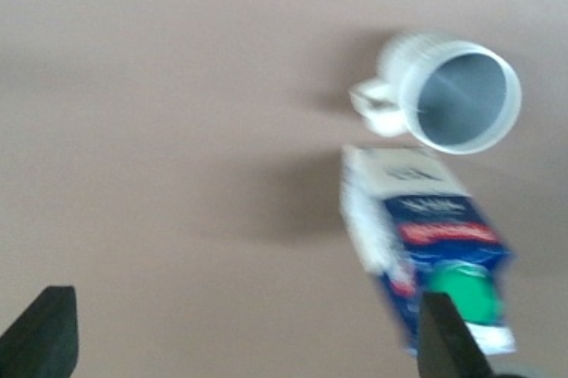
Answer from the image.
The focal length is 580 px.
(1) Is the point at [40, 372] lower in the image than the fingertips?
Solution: yes
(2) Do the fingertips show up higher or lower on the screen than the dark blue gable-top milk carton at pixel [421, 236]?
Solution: lower
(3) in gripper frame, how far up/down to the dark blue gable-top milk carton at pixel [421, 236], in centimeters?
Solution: 4 cm down
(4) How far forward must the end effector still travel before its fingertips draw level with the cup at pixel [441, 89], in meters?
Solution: 0.37 m
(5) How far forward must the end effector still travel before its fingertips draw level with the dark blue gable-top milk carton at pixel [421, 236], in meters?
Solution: 0.22 m
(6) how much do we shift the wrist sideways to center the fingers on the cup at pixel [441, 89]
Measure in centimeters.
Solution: 15 cm to the right
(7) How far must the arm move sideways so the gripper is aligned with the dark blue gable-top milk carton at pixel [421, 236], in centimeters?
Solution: 10 cm to the right
